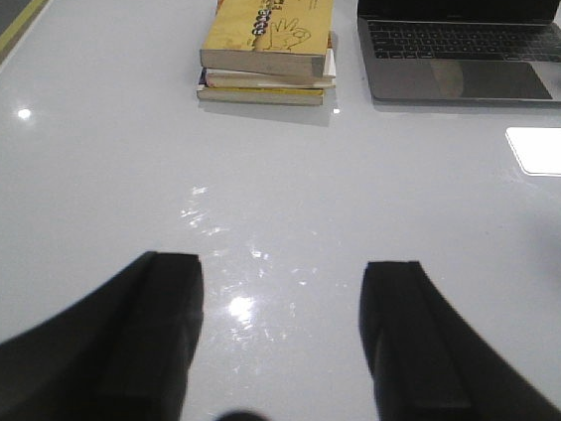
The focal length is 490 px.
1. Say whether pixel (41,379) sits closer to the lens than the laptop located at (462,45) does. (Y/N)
Y
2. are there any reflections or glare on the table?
yes, a few bright spots of light reflect off the shiny white surface.
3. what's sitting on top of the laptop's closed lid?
nothing, the laptop is open
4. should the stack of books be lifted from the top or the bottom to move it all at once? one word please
bottom
